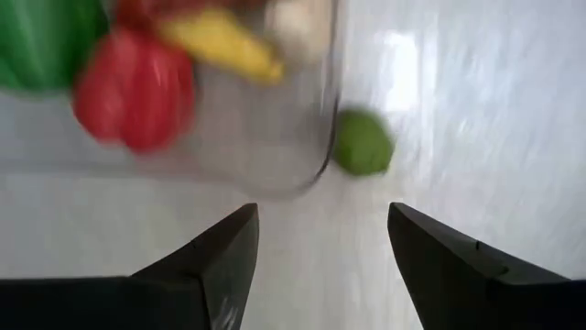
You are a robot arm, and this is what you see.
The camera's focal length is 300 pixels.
the surface at (44, 232) z distance from camera ... 30.0 centimetres
the surface at (199, 63) z distance from camera ... 24.1 centimetres
which nearer the surface at (293, 124) vs the surface at (429, 289) ... The surface at (429, 289)
viewer distance to the surface at (442, 120) ... 22.8 centimetres
